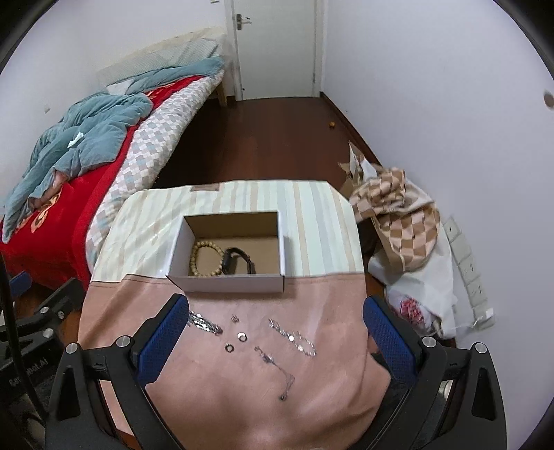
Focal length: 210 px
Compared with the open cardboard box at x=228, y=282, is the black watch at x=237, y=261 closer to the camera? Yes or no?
no
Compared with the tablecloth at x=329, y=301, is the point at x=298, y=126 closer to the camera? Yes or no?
no
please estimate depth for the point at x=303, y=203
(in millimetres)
The z-distance from the camera to the point at x=303, y=203 is 455 mm.
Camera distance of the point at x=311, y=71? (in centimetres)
The point at x=311, y=71 lies at roughly 176 cm from the camera.
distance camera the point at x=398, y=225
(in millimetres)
The distance between the lens and the point at x=398, y=225 is 718 mm.
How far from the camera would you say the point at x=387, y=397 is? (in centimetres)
Relative to the camera, the point at x=387, y=397 sits at a depth of 23 cm.
